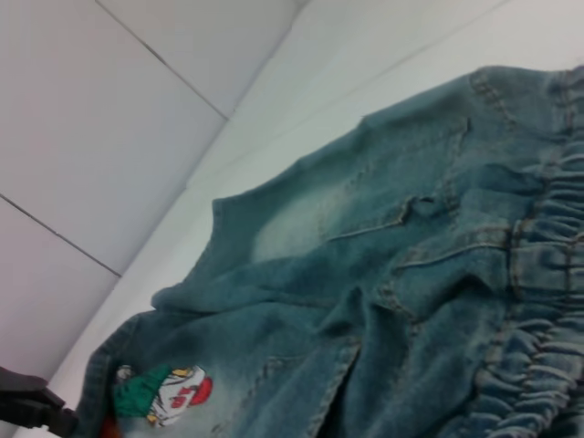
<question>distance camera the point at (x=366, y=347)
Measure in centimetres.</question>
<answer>28.3 centimeters</answer>
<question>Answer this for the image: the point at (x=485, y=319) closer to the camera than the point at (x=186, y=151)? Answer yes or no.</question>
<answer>yes</answer>
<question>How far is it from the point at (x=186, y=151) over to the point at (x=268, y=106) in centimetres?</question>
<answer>21.4 centimeters</answer>
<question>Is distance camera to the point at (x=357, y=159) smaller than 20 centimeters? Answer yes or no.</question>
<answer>no</answer>
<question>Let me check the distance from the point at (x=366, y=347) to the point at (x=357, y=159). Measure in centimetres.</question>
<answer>23.0 centimeters</answer>
